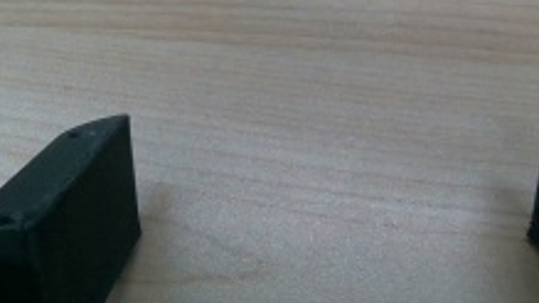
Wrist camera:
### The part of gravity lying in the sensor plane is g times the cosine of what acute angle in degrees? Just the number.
65

